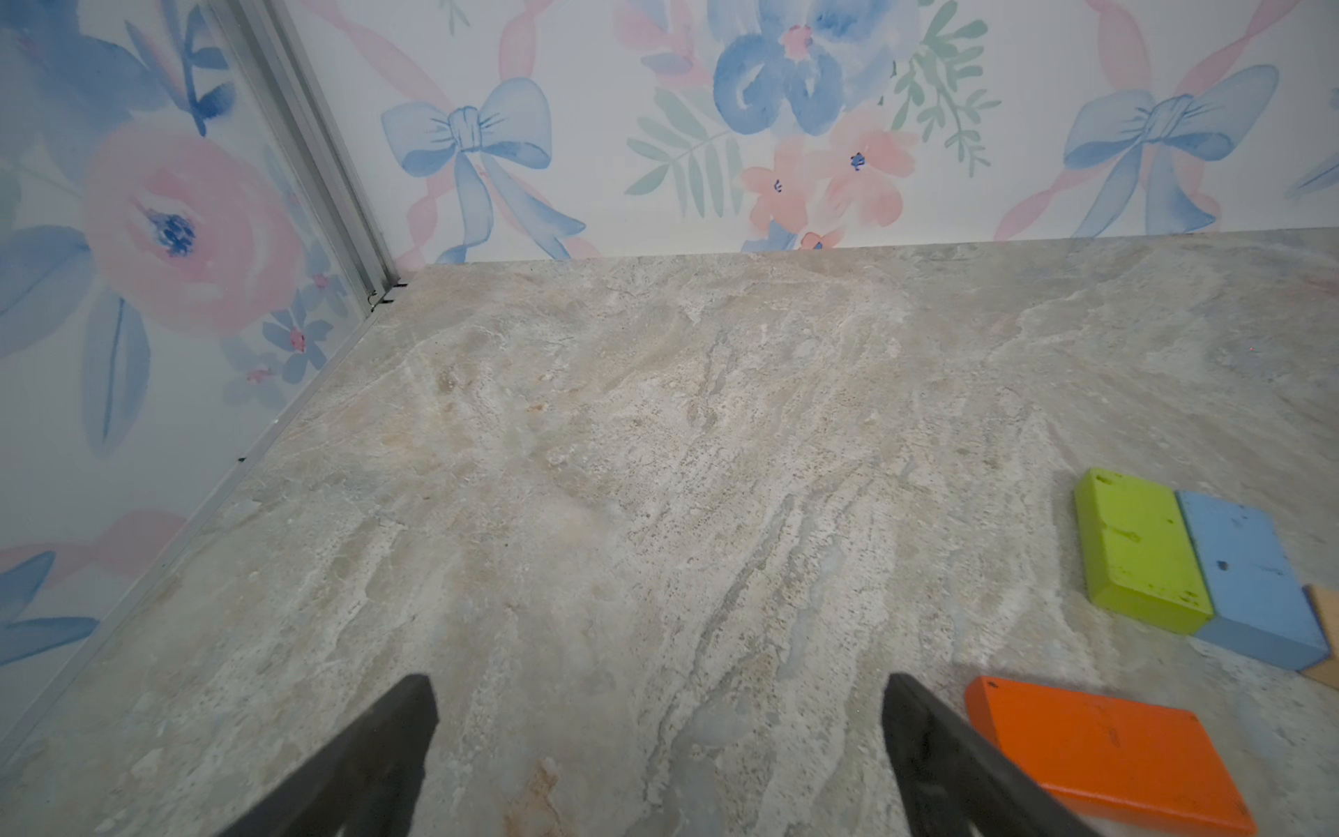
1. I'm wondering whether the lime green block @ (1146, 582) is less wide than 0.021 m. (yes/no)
no
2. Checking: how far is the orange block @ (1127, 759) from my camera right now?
Measured from the camera, the orange block @ (1127, 759) is 0.138 m away.
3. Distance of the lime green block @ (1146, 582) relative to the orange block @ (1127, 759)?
A string stretched from the orange block @ (1127, 759) to the lime green block @ (1146, 582) would measure 0.066 m.
